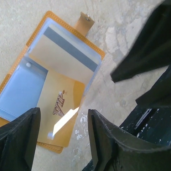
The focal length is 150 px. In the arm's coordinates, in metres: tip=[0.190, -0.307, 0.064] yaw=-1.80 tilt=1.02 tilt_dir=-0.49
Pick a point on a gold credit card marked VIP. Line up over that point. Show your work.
Gold credit card marked VIP: pixel (61, 101)
Going straight down, the gripper lands at: (50, 110)
Offset right in the picture: about 0.013 m
Offset up in the picture: about 0.011 m
Picture right, in the arm's axes = (cos(yaw), sin(yaw)) = (cos(-1.80), sin(-1.80)) = (-0.227, -0.974)
Picture up, in the arm's axes = (-sin(yaw), cos(yaw)) = (0.974, -0.227)
Move = offset right * picture right + offset up * picture up = 0.013 * (-0.227, -0.974) + 0.011 * (0.974, -0.227) = (0.008, -0.015) m
New position = tip + move = (0.190, -0.307) + (0.008, -0.015) = (0.198, -0.322) m
Length of the move = sqrt(0.008^2 + (-0.015)^2) = 0.017 m
Lined up already (within 0.02 m)? 0.017 < 0.02, so yes
